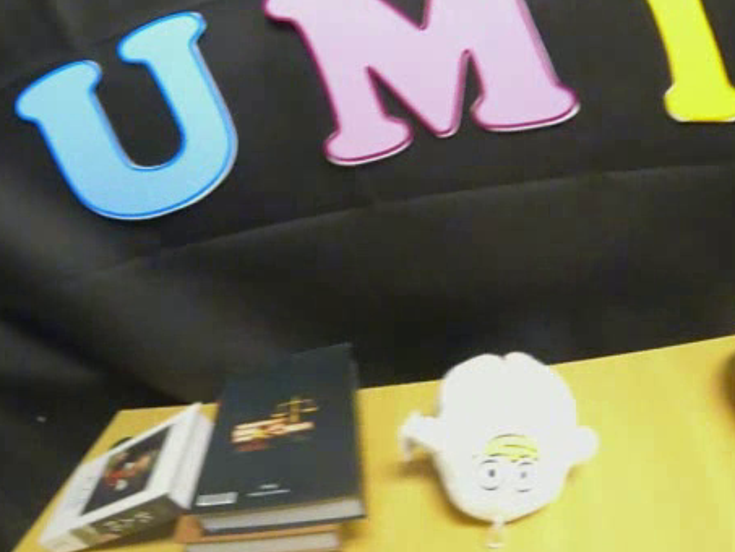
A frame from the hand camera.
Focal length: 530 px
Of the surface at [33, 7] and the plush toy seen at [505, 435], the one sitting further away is the surface at [33, 7].
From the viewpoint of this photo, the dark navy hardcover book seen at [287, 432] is 20.1 inches away.
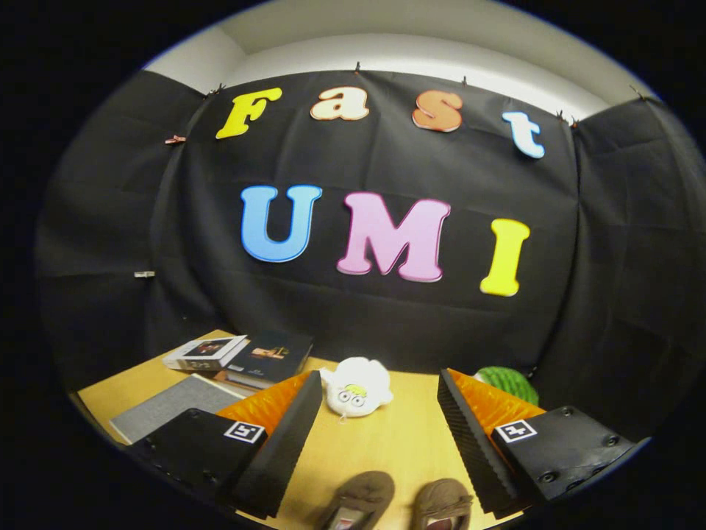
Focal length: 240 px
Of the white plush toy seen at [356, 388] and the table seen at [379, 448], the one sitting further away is the white plush toy.
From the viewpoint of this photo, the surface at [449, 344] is 31.9 inches away.
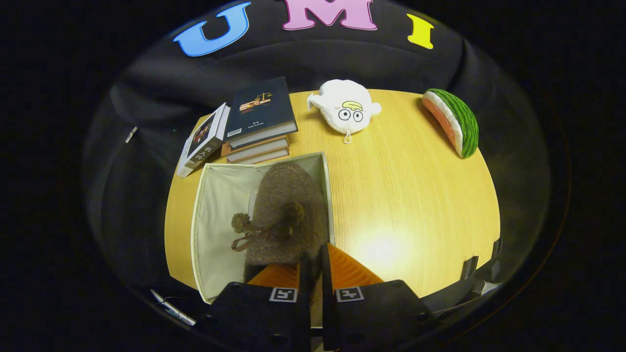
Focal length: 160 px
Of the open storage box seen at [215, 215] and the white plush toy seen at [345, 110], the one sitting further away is the white plush toy.
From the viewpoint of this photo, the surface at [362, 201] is 13.6 inches away.
